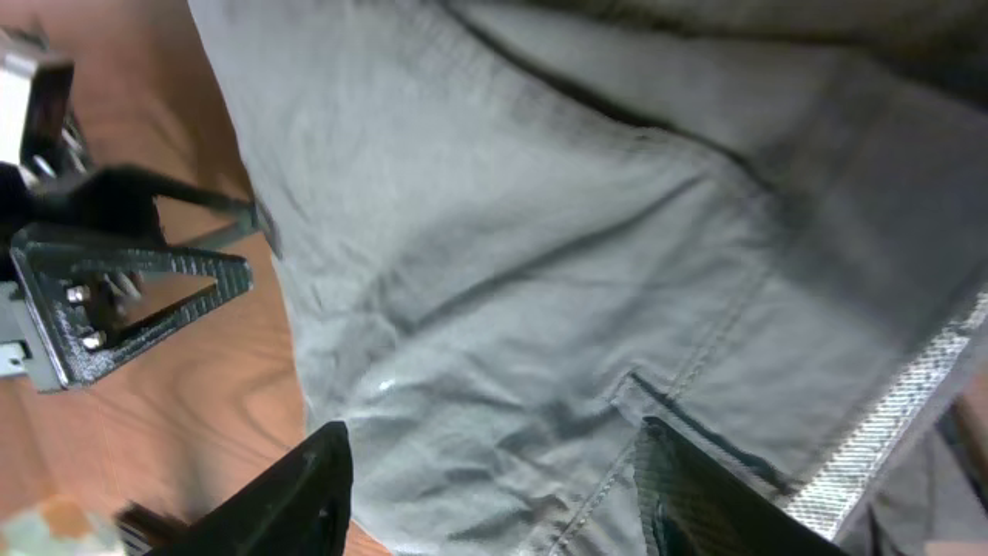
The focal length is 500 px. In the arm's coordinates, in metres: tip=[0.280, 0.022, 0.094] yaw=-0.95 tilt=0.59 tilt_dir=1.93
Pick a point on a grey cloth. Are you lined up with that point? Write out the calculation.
Grey cloth: at (622, 223)
Where the gripper would land: (633, 319)
Error right in the image ≈ -0.007 m
Error up in the image ≈ 0.031 m
Image right, in the arm's axes = (cos(yaw), sin(yaw)) = (cos(-0.95), sin(-0.95)) = (0.582, -0.813)
Image up, in the arm's axes = (-sin(yaw), cos(yaw)) = (0.813, 0.582)
Move = error right * image right + error up * image up = -0.007 * (0.582, -0.813) + 0.031 * (0.813, 0.582) = (0.021, 0.024) m
Target = tip + move = (0.280, 0.022) + (0.021, 0.024) = (0.301, 0.046) m
Length of the move = sqrt(0.021^2 + 0.024^2) = 0.032 m
Lined up (within 0.02 m)? 0.032 >= 0.02, so no
